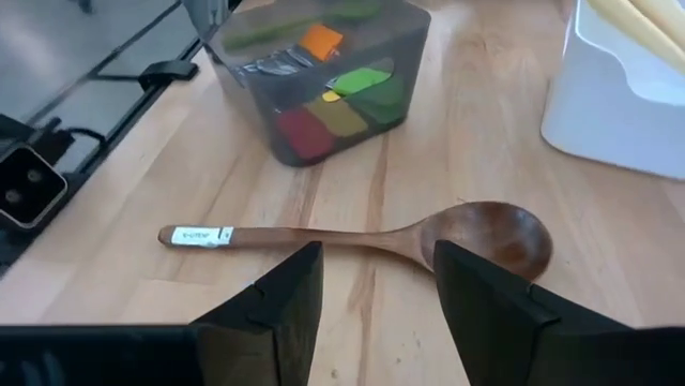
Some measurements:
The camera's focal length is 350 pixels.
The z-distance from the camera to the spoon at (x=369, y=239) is 21 cm.
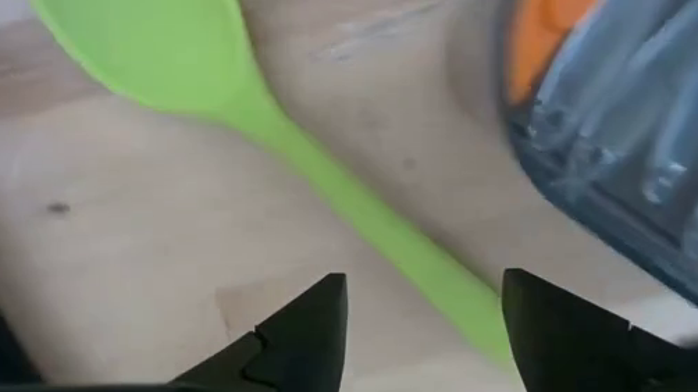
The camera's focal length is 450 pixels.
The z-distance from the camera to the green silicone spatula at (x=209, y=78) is 14 cm.
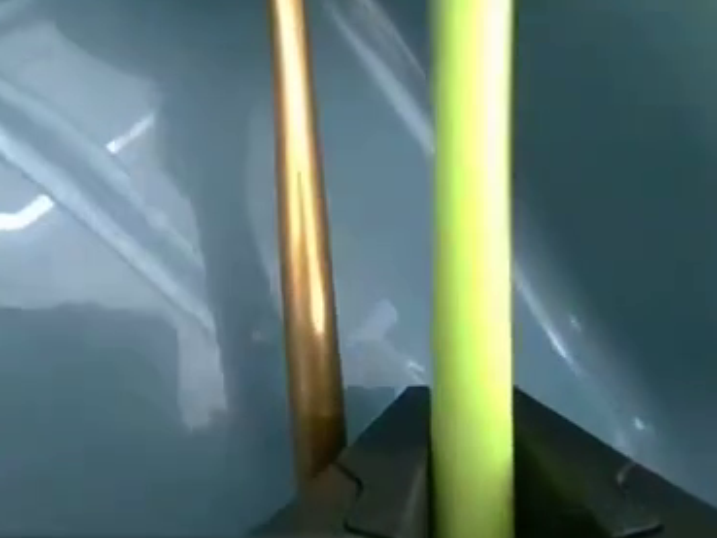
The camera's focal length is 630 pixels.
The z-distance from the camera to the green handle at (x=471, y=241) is 7 cm.
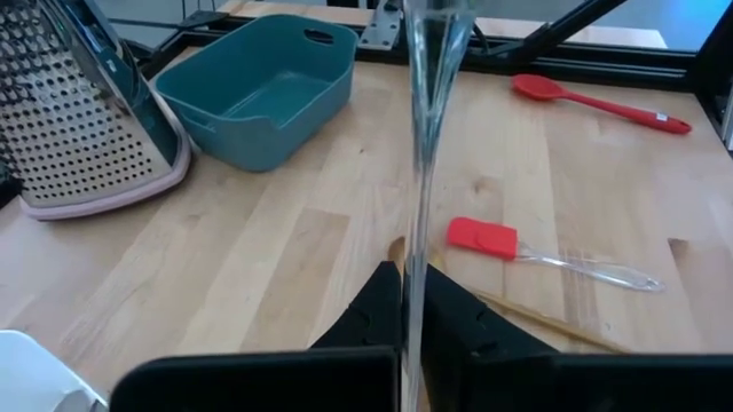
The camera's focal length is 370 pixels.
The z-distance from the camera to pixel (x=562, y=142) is 42 cm.
